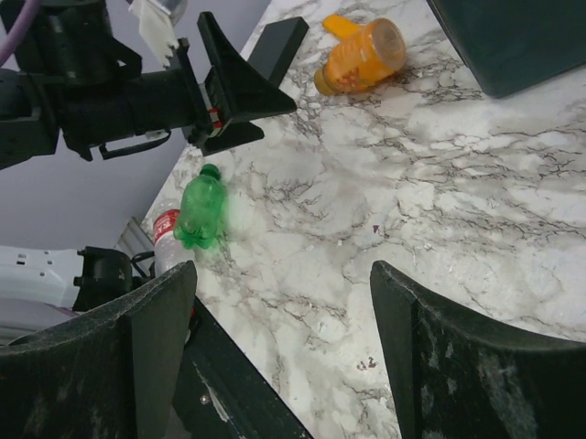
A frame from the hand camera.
Which direction, left or right, in the camera's frame, would you tell someone to slide the gripper so it sits level with the green plastic bottle seen at x=198, y=226 side to side?
A) left
B) right
A
If the gripper pushed the orange bottle seen at x=371, y=52 sideways away from itself, which way would the orange bottle seen at x=371, y=52 slide, right or left, from the camera's view?
A) right
B) left
A
Split the photo with one vertical cut so the orange bottle seen at x=371, y=52 and the green plastic bottle seen at x=198, y=226 land in different parts: is the green plastic bottle seen at x=198, y=226 in the right or left part?
A) right
B) left
B
